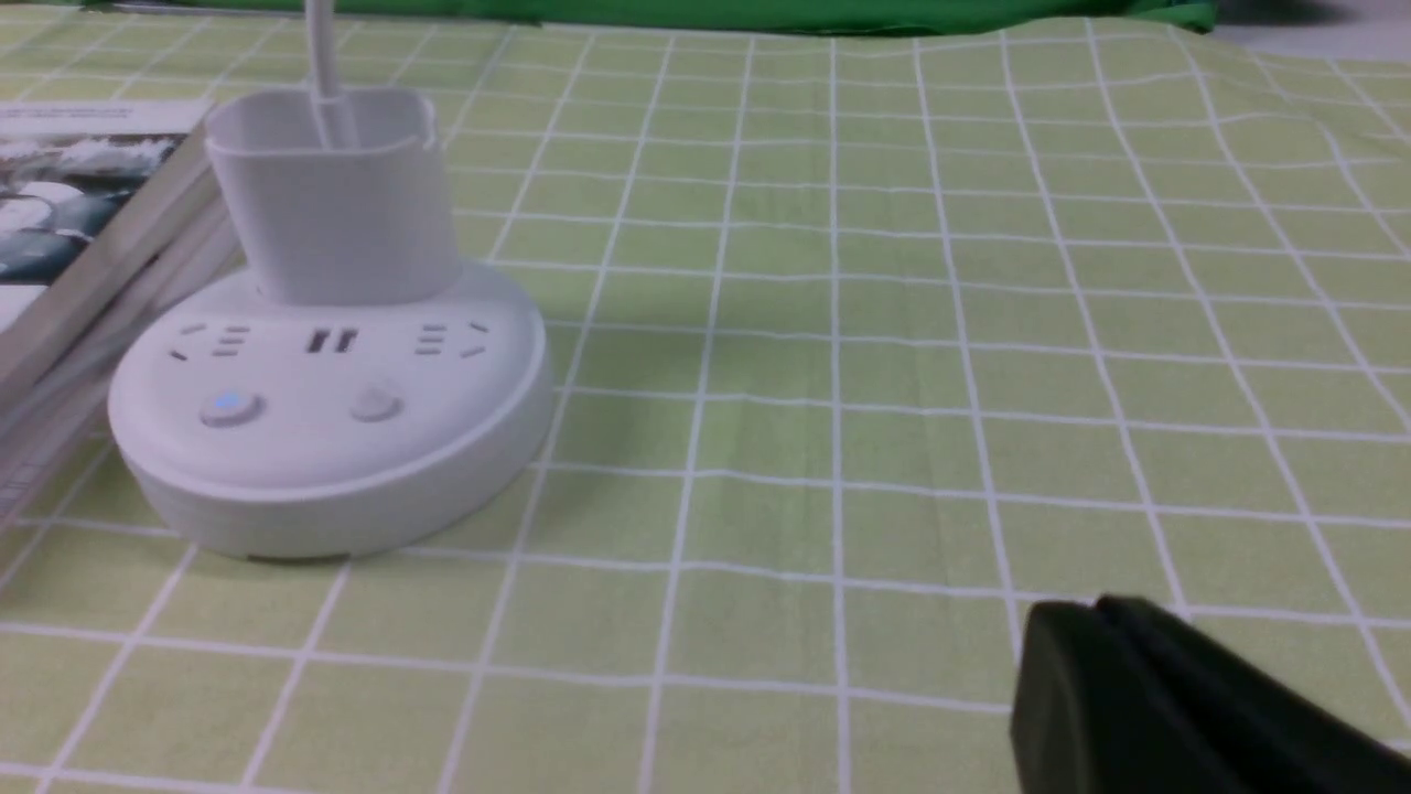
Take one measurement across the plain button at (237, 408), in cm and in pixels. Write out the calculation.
Physical size ≈ 1.7 cm
Endpoints: (202, 408), (261, 408)
Size in pixels = 261 − 202 = 59 px
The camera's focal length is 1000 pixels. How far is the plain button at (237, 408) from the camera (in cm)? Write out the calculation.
Distance from the camera = focal length × physical size / size in pixels = 1000 × 1.7 / 59 = 28.8 cm
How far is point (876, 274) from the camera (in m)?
0.411
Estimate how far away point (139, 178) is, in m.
0.385
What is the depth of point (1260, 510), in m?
0.313
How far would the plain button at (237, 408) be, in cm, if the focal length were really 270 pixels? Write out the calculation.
Distance from the camera = focal length × physical size / size in pixels = 270 × 1.7 / 59 = 7.8 cm
